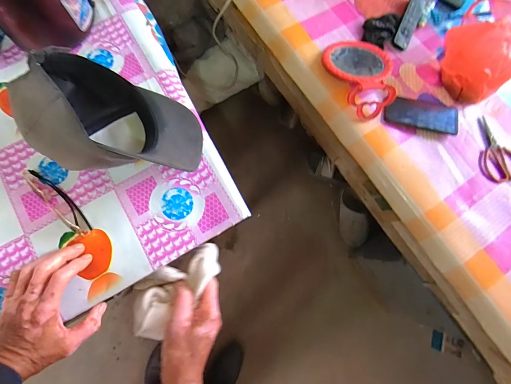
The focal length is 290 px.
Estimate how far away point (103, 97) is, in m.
0.356
